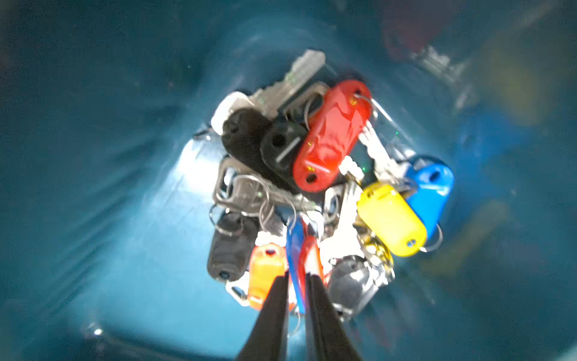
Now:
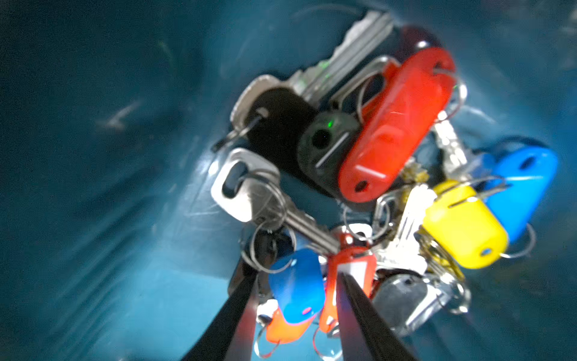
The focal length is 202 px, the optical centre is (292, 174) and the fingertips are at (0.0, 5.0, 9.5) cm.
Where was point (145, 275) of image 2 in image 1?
[130, 240]
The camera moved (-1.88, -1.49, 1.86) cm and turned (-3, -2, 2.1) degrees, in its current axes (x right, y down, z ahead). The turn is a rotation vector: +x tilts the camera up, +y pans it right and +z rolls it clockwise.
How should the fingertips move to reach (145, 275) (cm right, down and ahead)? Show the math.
Same point in image 1: (130, 240)
Lens distortion: small
With the camera's turn undone = (130, 240) rotated by (3, 2, -2.1) degrees = (146, 232)
Shift in y = 232 − 275 = -43 px
Pixels from centre = 232 − 174 = 58 px
Depth = (focal length × move down − pixels from centre × move ahead) / shift = (202 × (-1.49) − 58 × 1.86) / (-43) = (-300.98 − 107.88) / (-43) = -408.86 / (-43) = 9.5 cm
Right of the camera ≈ -7.0 cm
Down from the camera ≈ 4.5 cm
From the fingertips = (right, down, depth) − fingertips = (-7.0, 4.5, 9.5) − (0.0, 5.0, 9.5) = (-7.0, -0.5, 0.0) cm
If I closed now, would that point be between the fingertips? no
